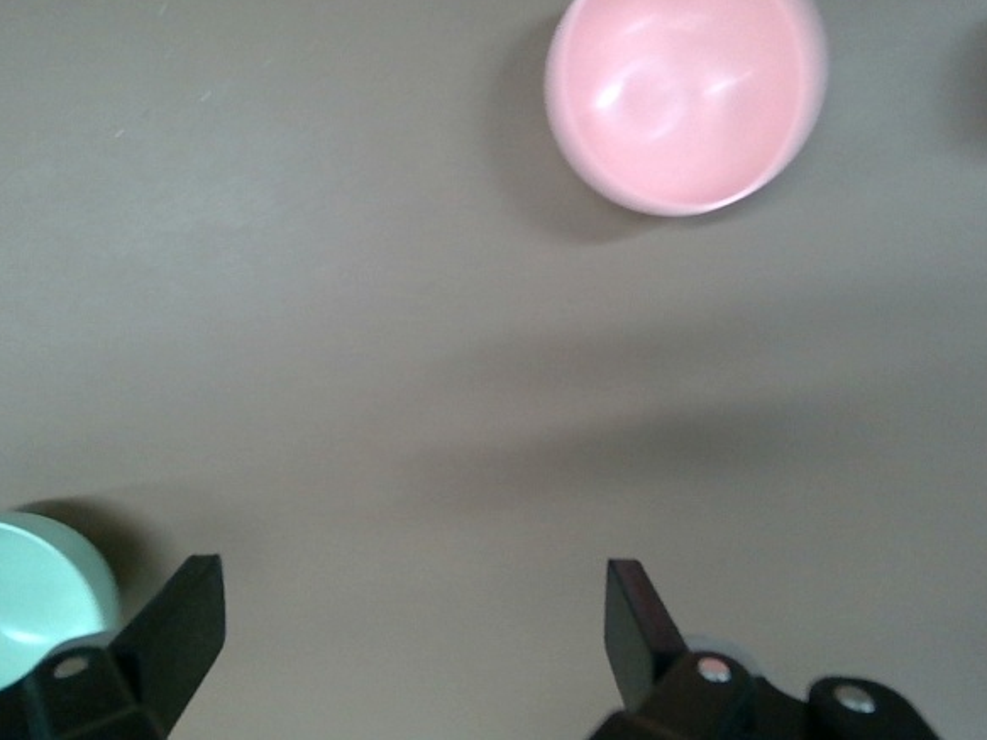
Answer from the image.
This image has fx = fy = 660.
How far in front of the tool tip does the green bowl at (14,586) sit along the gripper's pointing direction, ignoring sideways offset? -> About 23.9 centimetres
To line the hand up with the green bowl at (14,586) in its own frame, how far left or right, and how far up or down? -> Left 27.4 centimetres, down 12.8 centimetres
